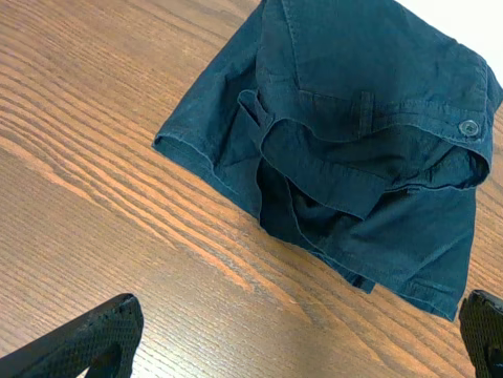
how far is the hand from the clothes at [363, 126] at the finger tips
(Unit: mm) Number only. -> 247
